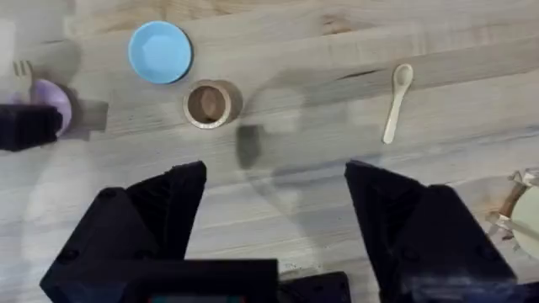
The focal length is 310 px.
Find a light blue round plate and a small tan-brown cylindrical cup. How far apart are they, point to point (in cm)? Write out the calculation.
Light blue round plate: pixel (160, 50), depth ≈ 40.2 cm
Small tan-brown cylindrical cup: pixel (212, 99), depth ≈ 38.0 cm
Difference in the image plane ≈ 9.9 cm
Depth difference = 40.2 − 38.0 = 2.2 cm
Straight-line distance = √(difference in the image plane² + depth difference²) = √(9.9² + 2.2²) = 10.1 cm
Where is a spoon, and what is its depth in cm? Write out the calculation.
Location: (402, 74)
Edges: (393, 140), (404, 64)
Apparent size = √((404 − 393)² + (140 − 64)²) = 77 px
Real size ≈ 10.4 cm
Depth = focal length × real size ÷ apparent size = 310 × 10.4 ÷ 77 = 41.9 cm
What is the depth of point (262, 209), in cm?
43.6
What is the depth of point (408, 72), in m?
0.418
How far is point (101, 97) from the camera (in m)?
0.410
